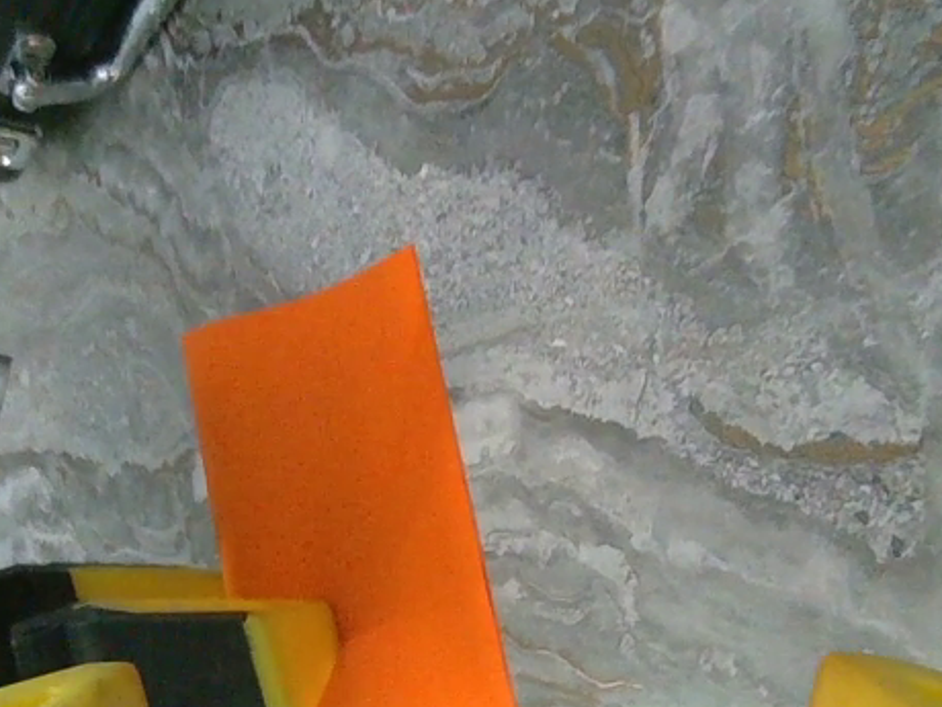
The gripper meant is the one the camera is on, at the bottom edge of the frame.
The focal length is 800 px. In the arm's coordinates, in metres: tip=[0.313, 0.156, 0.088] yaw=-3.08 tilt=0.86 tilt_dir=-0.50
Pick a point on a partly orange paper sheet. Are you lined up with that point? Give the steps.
Partly orange paper sheet: pixel (338, 494)
Spot straight below the gripper: (759, 575)
Error right in the picture ~ -0.120 m
Error up in the picture ~ 0.005 m
Picture right, in the arm's axes = (cos(yaw), sin(yaw)) = (cos(-3.08), sin(-3.08)) = (-0.998, -0.062)
Picture up, in the arm's axes = (-sin(yaw), cos(yaw)) = (0.062, -0.998)
Move = error right * picture right + error up * picture up = -0.120 * (-0.998, -0.062) + 0.005 * (0.062, -0.998) = (0.120, 0.002) m
New position = tip + move = (0.313, 0.156) + (0.120, 0.002) = (0.433, 0.158) m
Length of the move = sqrt(0.120**2 + 0.002**2) = 0.120 m
Lined up (within 0.02 m)? 0.120 >= 0.02, so no
